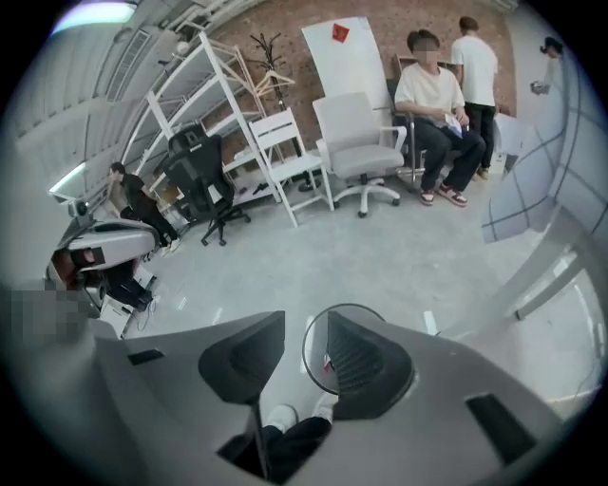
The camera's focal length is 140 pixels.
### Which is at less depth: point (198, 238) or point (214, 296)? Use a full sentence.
Of point (214, 296) and point (198, 238), the one nearer the lens is point (214, 296).

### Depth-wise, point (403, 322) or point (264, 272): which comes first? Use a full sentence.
Of point (403, 322) and point (264, 272), the shallower in depth is point (403, 322).

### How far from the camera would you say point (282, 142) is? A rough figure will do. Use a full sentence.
The distance between the lens and point (282, 142) is 1661 millimeters.

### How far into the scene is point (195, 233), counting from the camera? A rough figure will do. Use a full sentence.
Along the camera's viewing axis, point (195, 233) is 1989 millimeters out.

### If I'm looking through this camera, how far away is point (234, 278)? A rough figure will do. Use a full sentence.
The camera sees point (234, 278) at a depth of 992 millimeters.

